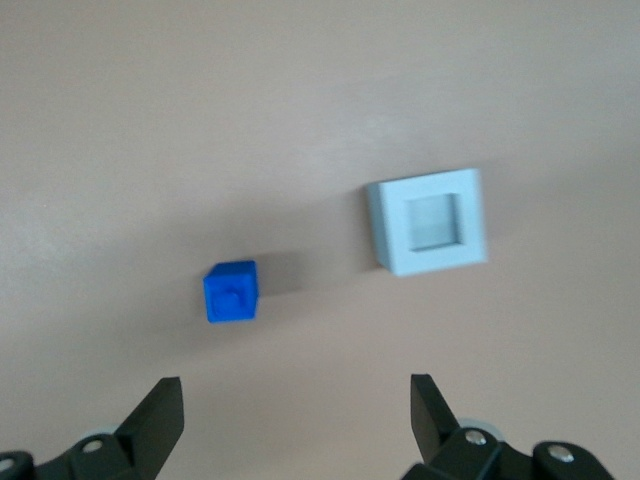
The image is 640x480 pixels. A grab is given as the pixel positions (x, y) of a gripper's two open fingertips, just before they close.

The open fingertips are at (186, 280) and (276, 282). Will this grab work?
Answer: Yes

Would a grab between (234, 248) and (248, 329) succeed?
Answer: Yes

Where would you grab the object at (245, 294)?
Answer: [[200, 293], [265, 287]]

